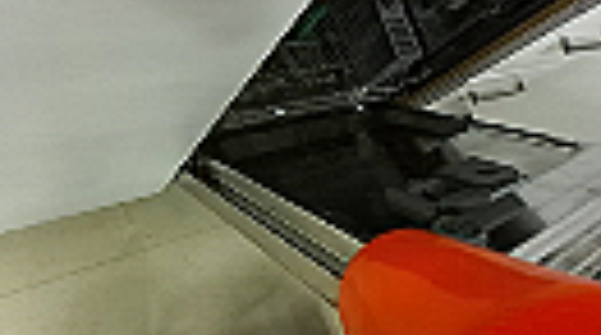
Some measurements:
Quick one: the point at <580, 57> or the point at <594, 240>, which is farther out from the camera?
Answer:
The point at <580, 57>
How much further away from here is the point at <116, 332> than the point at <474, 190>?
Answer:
11.9 in
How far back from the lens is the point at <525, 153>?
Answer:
29.3 in
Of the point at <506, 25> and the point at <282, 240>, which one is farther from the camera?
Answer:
The point at <506, 25>
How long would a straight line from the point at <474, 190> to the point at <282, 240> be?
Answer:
10.0 in
